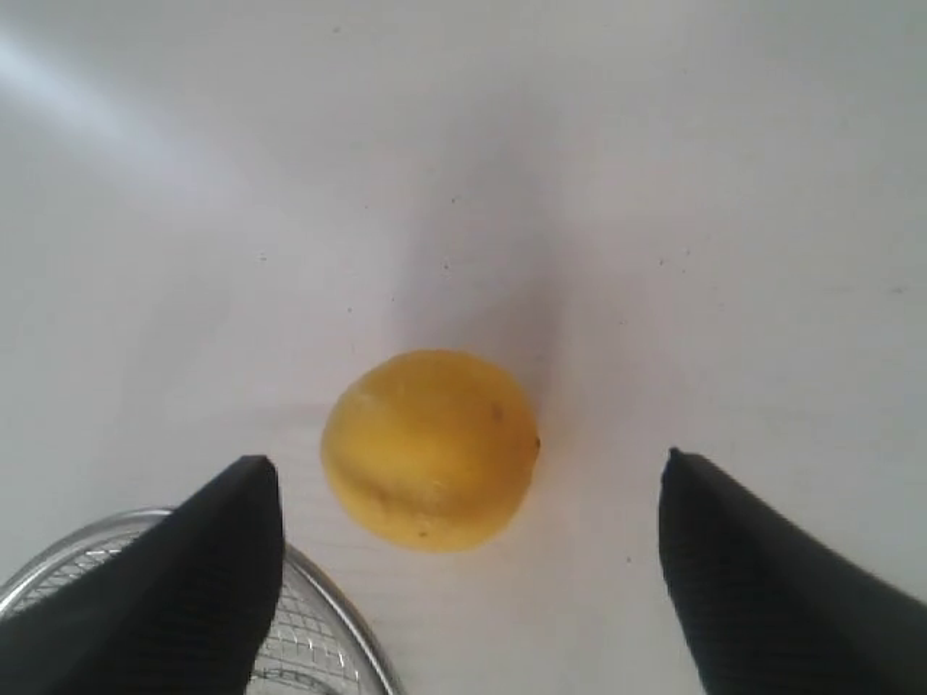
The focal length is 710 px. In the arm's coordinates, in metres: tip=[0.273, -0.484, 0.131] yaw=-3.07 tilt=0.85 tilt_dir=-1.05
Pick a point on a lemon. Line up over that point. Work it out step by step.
Lemon: at (430, 451)
Where the gripper would land: (625, 548)
Offset right in the image ≈ -0.033 m
Offset up in the image ≈ 0.020 m
Image right, in the arm's axes = (cos(yaw), sin(yaw)) = (cos(-3.07), sin(-3.07)) = (-0.997, -0.072)
Image up, in the arm's axes = (-sin(yaw), cos(yaw)) = (0.072, -0.997)
Move = offset right × image right + offset up × image up = -0.033 × (-0.997, -0.072) + 0.020 × (0.072, -0.997) = (0.034, -0.018) m
Target = tip + move = (0.273, -0.484) + (0.034, -0.018) = (0.307, -0.502) m
Length of the move = √(0.034² + (-0.018)²) = 0.038 m
Lined up before moving (within 0.02 m)? 0.038 ≥ 0.02, so no
